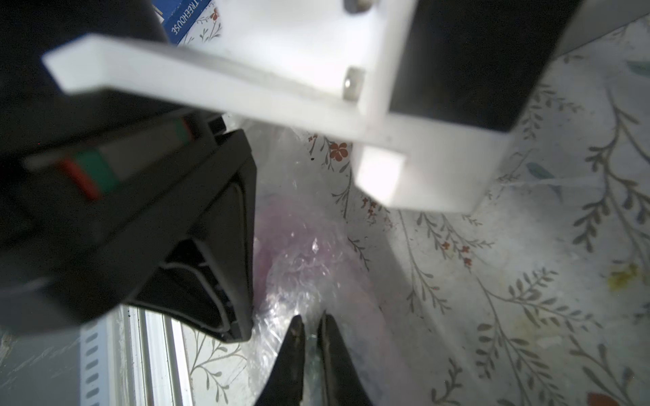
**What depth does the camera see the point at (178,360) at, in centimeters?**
18.2

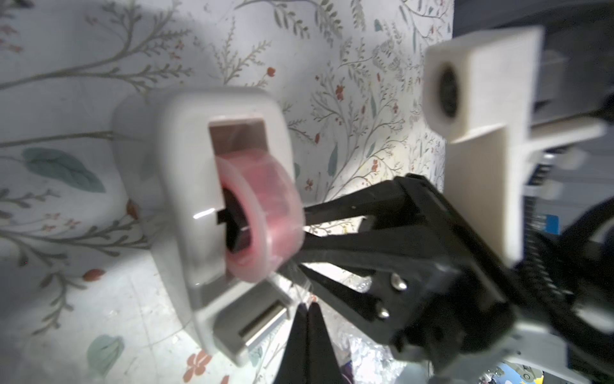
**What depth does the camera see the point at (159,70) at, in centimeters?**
9.6

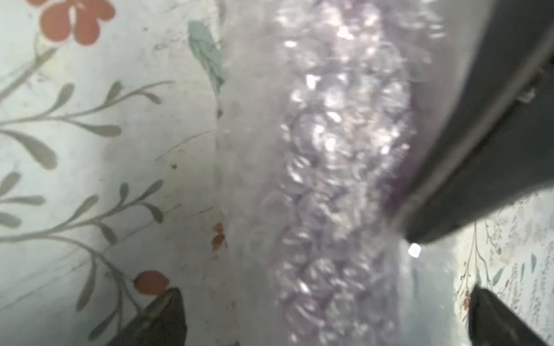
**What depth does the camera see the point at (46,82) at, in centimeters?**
9.2

